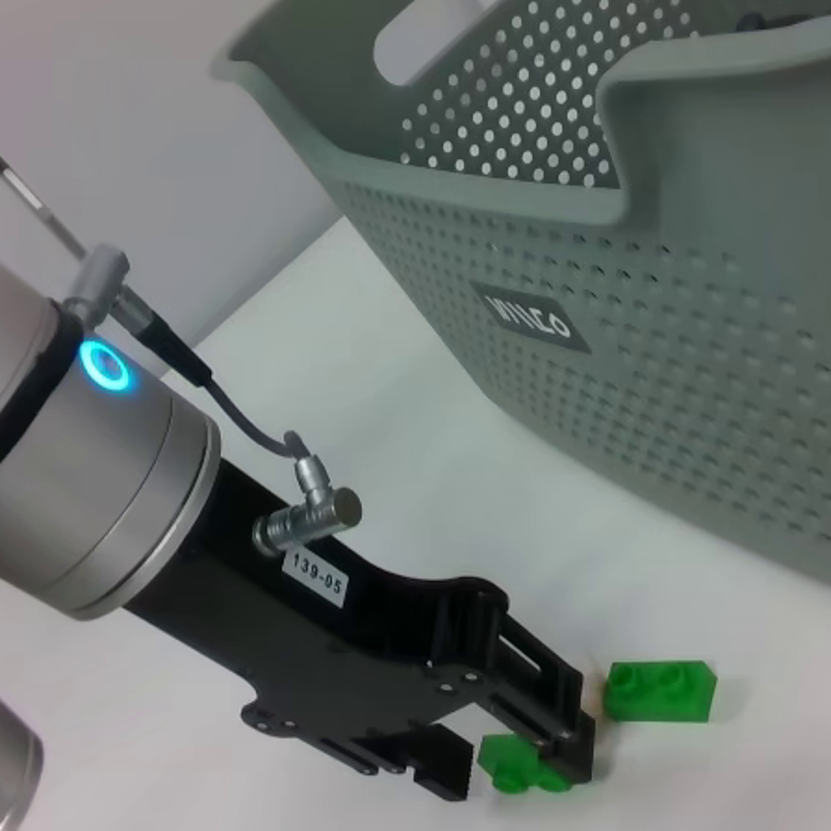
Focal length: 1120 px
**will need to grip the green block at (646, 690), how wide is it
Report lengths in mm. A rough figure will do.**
Around 17 mm.

